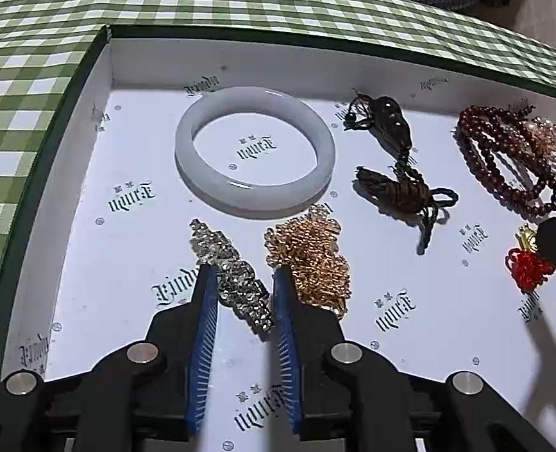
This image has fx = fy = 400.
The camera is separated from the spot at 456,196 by 165 mm.
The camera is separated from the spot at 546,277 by 162 mm.
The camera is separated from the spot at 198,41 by 168 mm.
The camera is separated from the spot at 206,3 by 281 mm.
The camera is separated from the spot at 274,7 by 294 mm.
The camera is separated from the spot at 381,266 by 150 mm.
